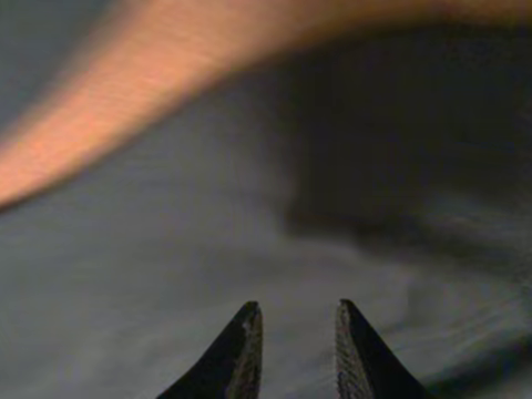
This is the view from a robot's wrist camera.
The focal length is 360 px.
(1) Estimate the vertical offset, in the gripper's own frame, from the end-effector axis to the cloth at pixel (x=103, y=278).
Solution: 2.5cm down
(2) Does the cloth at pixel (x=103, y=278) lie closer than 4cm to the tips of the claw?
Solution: Nope
